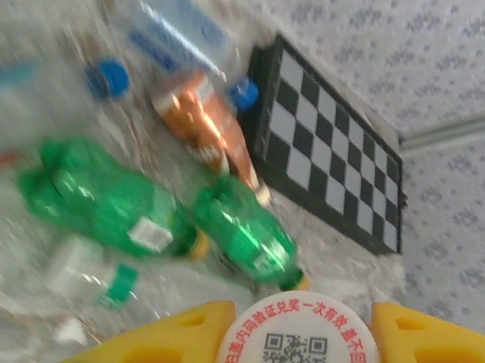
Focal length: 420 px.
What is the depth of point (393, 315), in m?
0.081
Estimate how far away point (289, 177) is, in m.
0.483
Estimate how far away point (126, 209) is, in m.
0.293
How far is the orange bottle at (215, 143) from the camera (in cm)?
40.4
